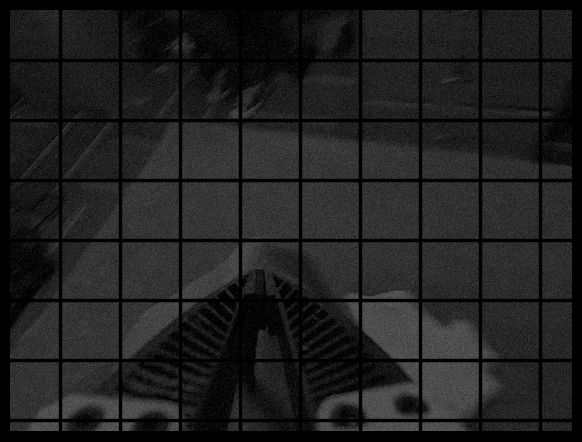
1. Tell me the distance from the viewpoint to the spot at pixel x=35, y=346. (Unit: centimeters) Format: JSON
{"result_cm": 47.2}
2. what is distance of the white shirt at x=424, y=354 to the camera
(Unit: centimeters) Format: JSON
{"result_cm": 31.5}
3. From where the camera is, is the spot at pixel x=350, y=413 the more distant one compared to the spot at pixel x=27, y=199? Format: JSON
{"result": false}
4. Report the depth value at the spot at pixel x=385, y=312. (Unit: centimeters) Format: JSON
{"result_cm": 34.4}
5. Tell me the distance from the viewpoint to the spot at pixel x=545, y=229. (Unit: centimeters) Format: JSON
{"result_cm": 34.9}
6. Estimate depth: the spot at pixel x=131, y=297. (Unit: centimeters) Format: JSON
{"result_cm": 45.5}
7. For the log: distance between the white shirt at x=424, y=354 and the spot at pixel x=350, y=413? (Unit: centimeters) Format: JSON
{"result_cm": 27.3}
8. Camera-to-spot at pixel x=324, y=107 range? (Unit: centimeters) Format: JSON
{"result_cm": 155.5}
